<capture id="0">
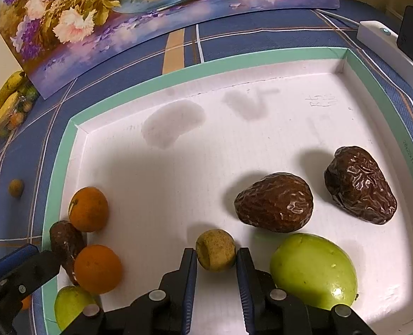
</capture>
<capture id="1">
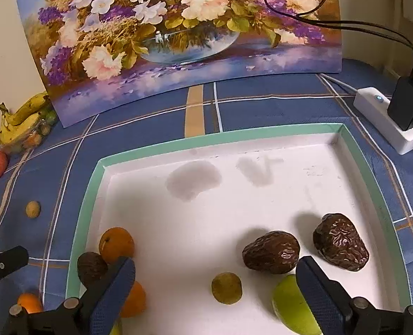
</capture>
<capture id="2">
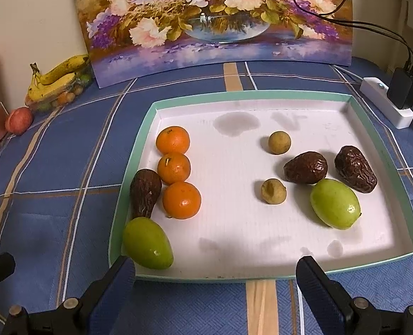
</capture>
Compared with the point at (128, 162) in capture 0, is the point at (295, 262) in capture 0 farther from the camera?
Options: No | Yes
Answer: No
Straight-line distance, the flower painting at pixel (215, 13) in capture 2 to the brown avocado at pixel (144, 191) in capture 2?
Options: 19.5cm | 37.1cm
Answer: 37.1cm
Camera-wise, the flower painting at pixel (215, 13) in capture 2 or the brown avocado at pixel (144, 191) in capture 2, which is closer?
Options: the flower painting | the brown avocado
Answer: the brown avocado
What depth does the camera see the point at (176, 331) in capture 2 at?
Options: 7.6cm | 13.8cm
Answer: 13.8cm
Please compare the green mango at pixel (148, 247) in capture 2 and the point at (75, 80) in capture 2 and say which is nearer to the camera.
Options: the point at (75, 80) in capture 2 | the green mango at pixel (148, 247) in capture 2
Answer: the green mango at pixel (148, 247) in capture 2
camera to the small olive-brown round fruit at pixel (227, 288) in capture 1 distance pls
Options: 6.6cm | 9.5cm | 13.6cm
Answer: 13.6cm
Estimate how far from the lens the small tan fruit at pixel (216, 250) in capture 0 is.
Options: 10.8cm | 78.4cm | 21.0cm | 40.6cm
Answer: 10.8cm
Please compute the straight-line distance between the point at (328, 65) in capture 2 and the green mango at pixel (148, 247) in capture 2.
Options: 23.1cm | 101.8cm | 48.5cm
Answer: 48.5cm
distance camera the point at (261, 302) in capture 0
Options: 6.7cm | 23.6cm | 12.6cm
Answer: 6.7cm
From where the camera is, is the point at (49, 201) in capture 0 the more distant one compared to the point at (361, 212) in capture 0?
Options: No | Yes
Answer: Yes
